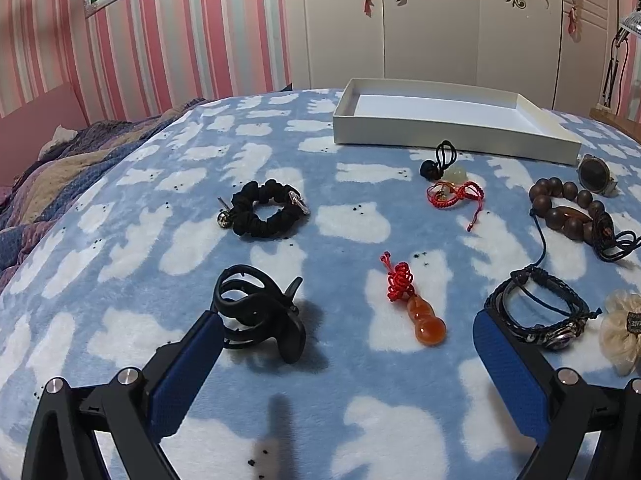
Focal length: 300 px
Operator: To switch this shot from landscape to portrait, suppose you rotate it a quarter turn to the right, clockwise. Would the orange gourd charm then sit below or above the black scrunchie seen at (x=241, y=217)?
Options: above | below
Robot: below
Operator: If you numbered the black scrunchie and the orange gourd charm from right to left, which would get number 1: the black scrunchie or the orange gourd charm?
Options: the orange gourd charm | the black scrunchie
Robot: the orange gourd charm
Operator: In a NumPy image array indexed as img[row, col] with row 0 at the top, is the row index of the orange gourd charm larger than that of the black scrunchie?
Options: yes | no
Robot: yes
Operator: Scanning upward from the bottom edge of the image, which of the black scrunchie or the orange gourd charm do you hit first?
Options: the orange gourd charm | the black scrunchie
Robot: the orange gourd charm
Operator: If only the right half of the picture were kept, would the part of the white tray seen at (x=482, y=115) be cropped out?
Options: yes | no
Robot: no
